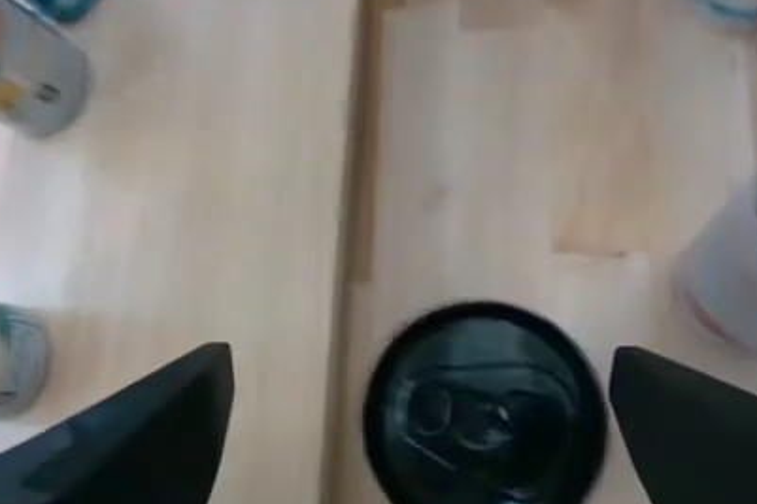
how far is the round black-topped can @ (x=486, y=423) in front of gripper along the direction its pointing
2.1 centimeters
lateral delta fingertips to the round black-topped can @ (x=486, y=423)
1.6 centimeters right
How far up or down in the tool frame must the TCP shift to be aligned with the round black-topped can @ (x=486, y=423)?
2.5 centimeters down
